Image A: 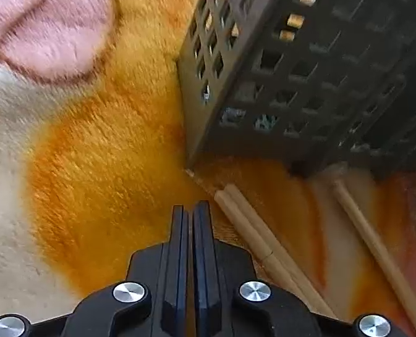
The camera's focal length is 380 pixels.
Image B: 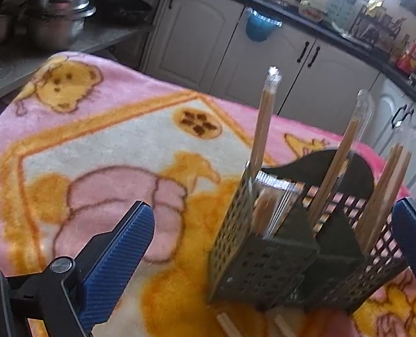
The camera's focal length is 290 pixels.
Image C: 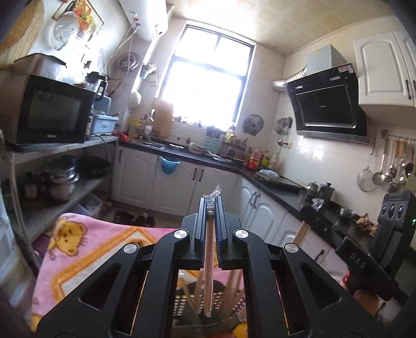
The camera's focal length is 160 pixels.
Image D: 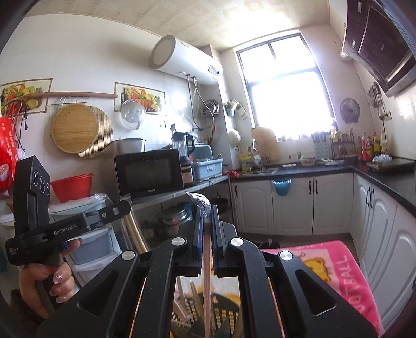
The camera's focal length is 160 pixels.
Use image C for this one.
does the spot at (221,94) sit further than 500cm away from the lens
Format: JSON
{"answer": false}
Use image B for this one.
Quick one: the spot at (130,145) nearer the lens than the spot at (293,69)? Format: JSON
{"answer": true}
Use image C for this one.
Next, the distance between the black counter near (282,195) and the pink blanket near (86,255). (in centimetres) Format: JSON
{"answer_cm": 110.8}
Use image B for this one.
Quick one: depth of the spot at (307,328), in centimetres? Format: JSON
{"answer_cm": 26.4}
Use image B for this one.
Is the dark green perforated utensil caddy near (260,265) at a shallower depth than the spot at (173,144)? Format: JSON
{"answer": true}
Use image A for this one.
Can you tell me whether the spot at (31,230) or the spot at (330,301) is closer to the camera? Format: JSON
{"answer": "spot at (31,230)"}
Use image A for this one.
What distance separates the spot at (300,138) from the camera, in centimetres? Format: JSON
{"answer_cm": 15.8}
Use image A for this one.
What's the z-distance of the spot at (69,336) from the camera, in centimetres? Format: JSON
{"answer_cm": 6.5}
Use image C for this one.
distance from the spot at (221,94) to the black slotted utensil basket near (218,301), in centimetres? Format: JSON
{"answer_cm": 225.3}
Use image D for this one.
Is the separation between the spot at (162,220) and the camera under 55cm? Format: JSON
{"answer": false}
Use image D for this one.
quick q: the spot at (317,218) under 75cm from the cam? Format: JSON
{"answer": false}
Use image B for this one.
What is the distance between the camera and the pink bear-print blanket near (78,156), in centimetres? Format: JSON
{"answer_cm": 35.5}
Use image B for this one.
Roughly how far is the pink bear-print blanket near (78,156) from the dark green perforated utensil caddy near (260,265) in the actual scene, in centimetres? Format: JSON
{"answer_cm": 26.0}
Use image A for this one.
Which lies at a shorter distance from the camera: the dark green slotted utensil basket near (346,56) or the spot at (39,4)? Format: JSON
{"answer": "dark green slotted utensil basket near (346,56)"}
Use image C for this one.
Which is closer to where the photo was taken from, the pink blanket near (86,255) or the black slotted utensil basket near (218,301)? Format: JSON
{"answer": "black slotted utensil basket"}
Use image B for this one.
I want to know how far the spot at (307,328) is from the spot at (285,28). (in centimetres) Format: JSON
{"answer_cm": 142.0}
